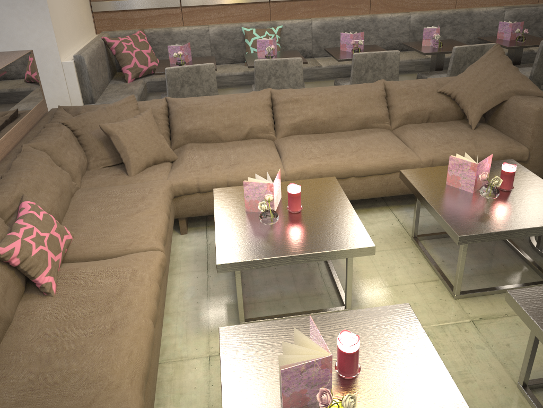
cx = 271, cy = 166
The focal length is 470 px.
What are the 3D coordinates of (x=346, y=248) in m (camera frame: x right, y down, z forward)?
(0.31, 0.34, 1.92)

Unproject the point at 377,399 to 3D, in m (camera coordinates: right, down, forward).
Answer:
(0.29, 0.64, 1.28)

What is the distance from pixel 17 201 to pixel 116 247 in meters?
0.46

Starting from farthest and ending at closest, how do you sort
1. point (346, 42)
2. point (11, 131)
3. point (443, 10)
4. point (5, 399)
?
point (443, 10), point (346, 42), point (11, 131), point (5, 399)

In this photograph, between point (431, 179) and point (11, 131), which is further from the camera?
point (11, 131)

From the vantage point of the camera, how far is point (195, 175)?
268 centimetres

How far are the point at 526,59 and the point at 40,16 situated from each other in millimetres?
4571

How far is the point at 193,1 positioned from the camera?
4720 millimetres

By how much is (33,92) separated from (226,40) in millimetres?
2224

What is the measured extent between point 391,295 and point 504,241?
32.6 inches

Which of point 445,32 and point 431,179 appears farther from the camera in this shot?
point 445,32

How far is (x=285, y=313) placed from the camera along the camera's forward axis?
2.18m

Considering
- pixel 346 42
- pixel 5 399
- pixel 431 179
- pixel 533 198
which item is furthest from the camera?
pixel 346 42

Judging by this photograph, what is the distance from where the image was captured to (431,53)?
13.3 ft

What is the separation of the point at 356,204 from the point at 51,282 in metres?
1.90

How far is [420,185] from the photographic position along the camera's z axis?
239 cm

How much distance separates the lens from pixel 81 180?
265 cm

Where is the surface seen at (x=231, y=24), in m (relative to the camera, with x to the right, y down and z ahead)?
(-0.40, -1.44, 4.74)

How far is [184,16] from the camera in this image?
15.7 ft

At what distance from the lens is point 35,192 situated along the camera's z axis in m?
2.11

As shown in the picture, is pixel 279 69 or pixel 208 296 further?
pixel 279 69

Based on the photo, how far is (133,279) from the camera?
1.84 metres

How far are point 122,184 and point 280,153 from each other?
966mm
